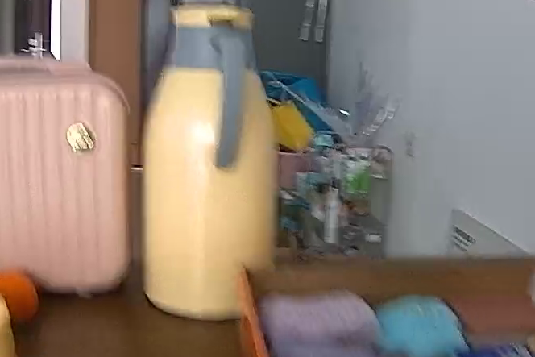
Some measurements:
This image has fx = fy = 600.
In this photo, the way the lilac folded cloth at (317, 317) must go, left or right, to reach the yellow thermos jug is left.
For horizontal centring in the image, the light-blue plush toy has to move to the left.
The way the light-blue plush toy must go, vertically in the frame, to land at the yellow thermos jug is up.
The way the lilac folded cloth at (317, 317) must go, vertically in the frame, to land at the yellow thermos jug is up.
